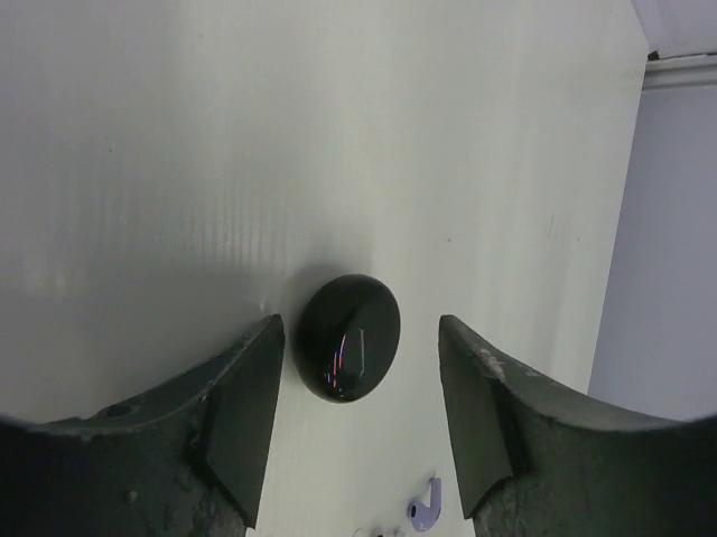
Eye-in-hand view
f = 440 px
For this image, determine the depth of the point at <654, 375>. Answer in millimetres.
Around 611 mm.
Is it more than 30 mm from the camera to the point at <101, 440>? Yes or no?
yes
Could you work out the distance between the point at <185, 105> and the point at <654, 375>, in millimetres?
702 mm or so.
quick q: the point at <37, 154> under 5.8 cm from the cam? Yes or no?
no
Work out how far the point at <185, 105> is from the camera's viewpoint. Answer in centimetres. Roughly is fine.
Maybe 11 cm.
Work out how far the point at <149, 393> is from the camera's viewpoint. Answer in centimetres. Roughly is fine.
Roughly 8 cm from the viewpoint.
